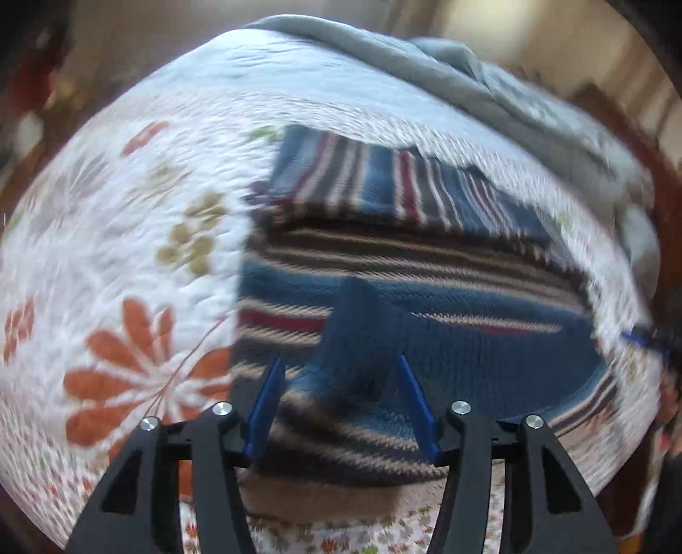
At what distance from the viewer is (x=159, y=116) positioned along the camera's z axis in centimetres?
29.4

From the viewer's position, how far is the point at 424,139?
17.19 inches

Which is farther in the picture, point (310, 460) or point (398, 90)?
point (398, 90)

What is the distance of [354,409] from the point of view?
0.157m

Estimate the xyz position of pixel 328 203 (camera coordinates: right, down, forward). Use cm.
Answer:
(-1.0, -7.5, 22.3)

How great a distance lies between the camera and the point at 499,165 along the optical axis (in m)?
0.476

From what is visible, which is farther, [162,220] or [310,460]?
[162,220]

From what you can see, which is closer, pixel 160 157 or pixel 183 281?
pixel 183 281

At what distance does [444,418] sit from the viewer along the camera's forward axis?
7.4 cm

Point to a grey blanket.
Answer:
(490, 85)

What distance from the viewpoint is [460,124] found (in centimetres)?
56.6

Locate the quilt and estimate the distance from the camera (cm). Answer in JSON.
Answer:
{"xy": [128, 239], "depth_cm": 18.4}

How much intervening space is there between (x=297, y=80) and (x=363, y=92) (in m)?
0.172

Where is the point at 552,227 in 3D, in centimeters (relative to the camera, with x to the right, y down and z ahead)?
(39.5, -11.4, 35.7)

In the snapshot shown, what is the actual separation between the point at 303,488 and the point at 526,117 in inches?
39.78

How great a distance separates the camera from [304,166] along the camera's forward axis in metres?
0.251

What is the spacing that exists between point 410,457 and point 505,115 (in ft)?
3.119

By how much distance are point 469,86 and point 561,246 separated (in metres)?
0.654

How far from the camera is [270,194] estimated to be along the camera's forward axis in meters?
0.218

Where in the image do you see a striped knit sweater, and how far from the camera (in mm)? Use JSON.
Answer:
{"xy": [426, 264], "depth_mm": 239}
